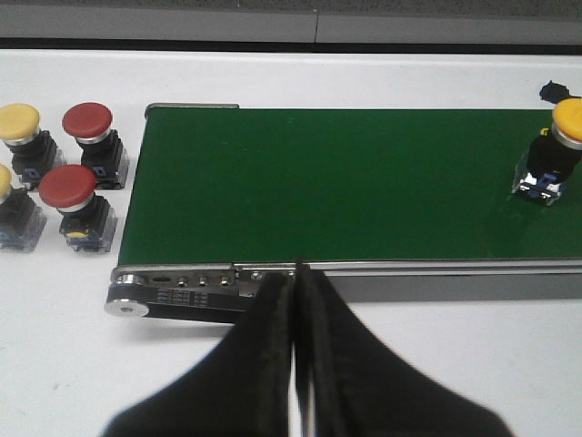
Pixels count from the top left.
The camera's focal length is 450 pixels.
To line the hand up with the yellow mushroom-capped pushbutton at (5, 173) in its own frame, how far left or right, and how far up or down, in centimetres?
The alignment correction needed for the yellow mushroom-capped pushbutton at (5, 173) in the gripper's frame is 20.9 cm to the left and 2.7 cm down.
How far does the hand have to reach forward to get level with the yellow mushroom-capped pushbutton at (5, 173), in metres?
The forward offset of the yellow mushroom-capped pushbutton at (5, 173) from the gripper's fingertips along the gripper's axis is 0.227 m.
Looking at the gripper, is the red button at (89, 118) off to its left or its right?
The red button at (89, 118) lies to the gripper's left.
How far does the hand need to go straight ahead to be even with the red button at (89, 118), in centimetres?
Ignoring sideways offset, the red button at (89, 118) is ahead of the fingertips along the gripper's pointing direction by 27.5 cm.
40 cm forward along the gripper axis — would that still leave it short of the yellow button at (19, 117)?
no
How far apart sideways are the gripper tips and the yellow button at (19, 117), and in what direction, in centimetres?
The TCP must translate sideways to align with the yellow button at (19, 117), by 21.7 cm to the left.
